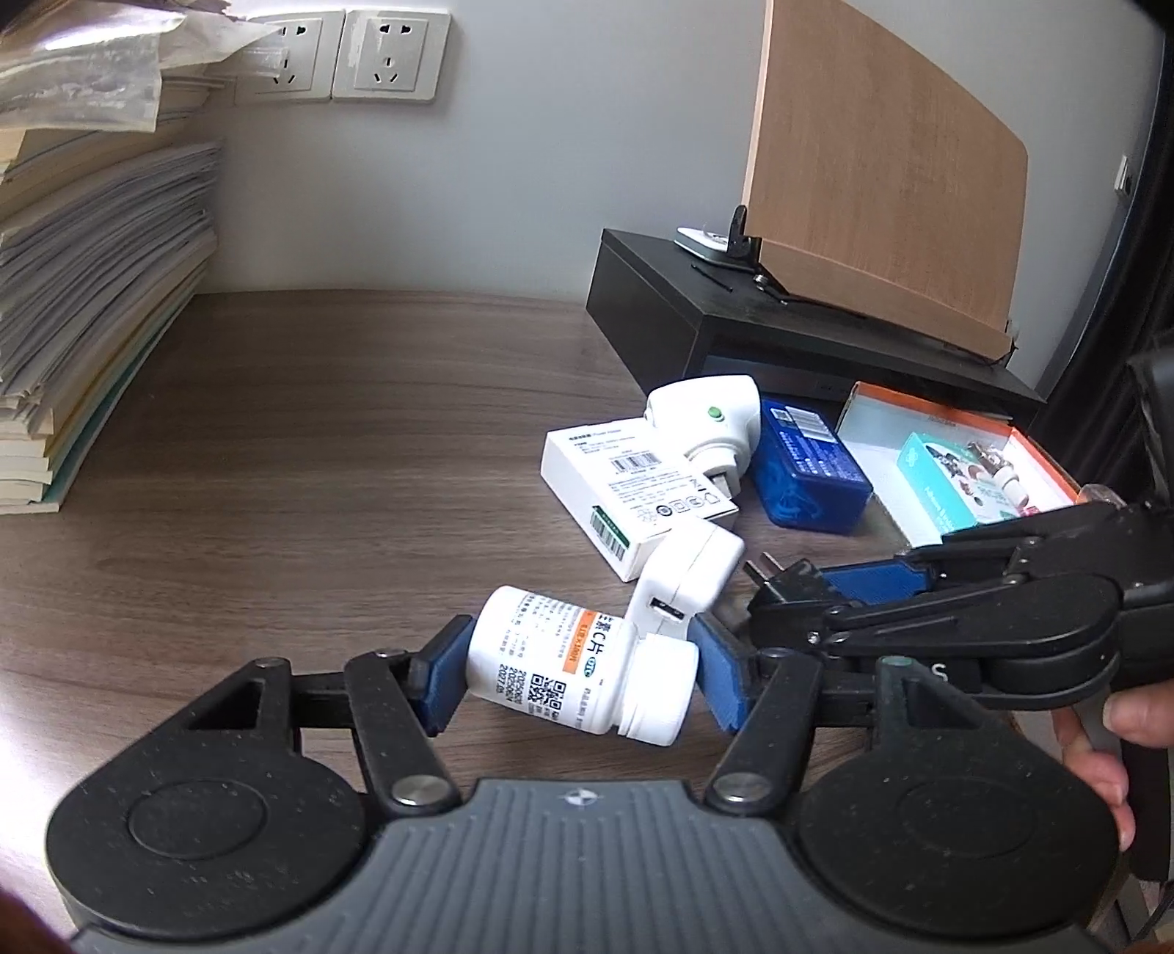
Operator: Consider two claims. First: the white bottle @ (x=577, y=667) is farther from the lens than the white plug adapter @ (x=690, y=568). Second: the white plug adapter is farther from the lens than the white bottle @ (x=577, y=667). Which one is correct, the second claim or the first claim?
Robot: The second claim.
Operator: Someone ordered these by distance from the lens, farthest first: the white bottle @ (x=577, y=667), then the white plug adapter. Is that wrong or correct?
Robot: Wrong.
Operator: Would taping a card over the left half of the image leave the blue box @ (x=808, y=481) mostly uncovered?
Robot: Yes.
